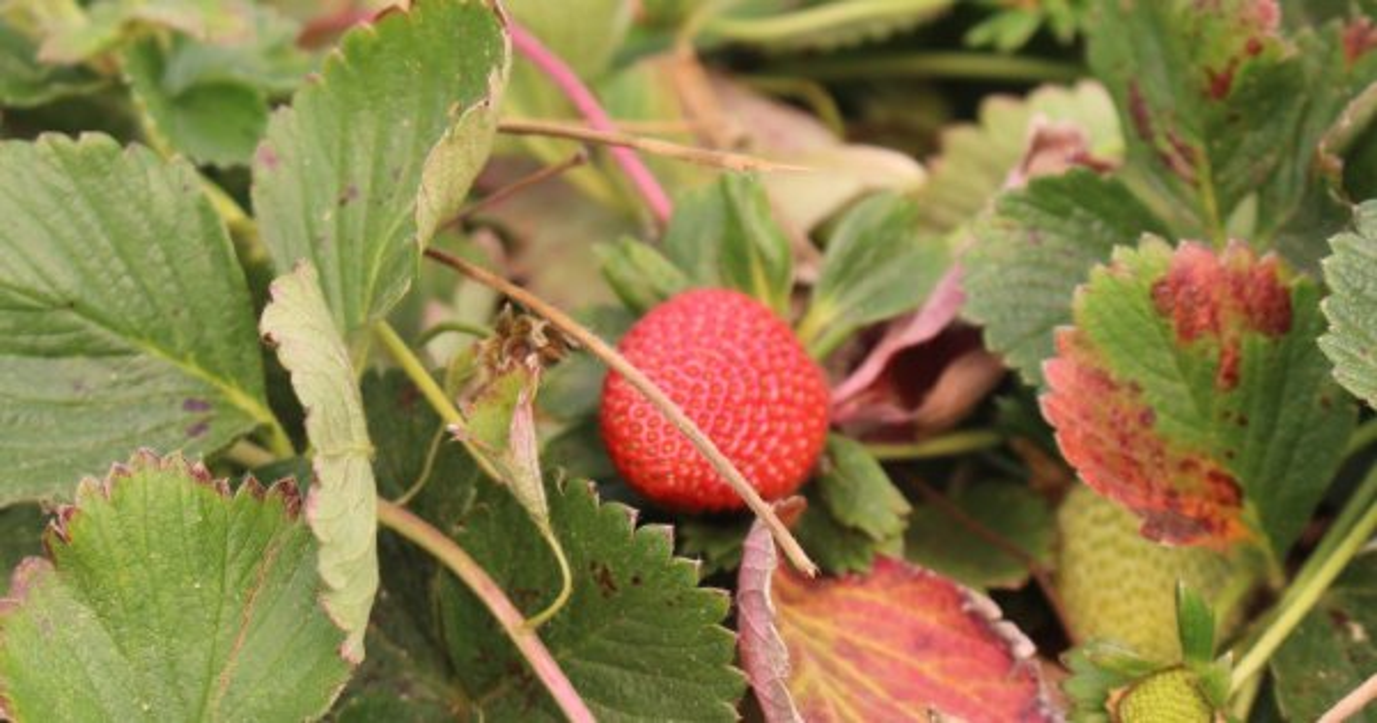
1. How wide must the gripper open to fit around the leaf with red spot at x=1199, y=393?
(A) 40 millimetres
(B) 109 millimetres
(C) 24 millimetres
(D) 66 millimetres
(A)
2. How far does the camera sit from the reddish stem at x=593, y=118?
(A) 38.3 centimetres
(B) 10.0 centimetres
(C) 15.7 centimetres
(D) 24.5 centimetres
(A)
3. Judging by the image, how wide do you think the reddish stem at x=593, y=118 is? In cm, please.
0.3 centimetres
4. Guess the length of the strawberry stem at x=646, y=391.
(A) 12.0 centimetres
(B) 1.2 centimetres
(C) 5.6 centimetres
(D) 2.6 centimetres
(C)
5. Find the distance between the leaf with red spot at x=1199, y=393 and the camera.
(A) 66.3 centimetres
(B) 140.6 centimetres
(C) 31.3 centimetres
(C)
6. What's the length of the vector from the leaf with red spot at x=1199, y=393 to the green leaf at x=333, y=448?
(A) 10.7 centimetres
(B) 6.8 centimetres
(A)
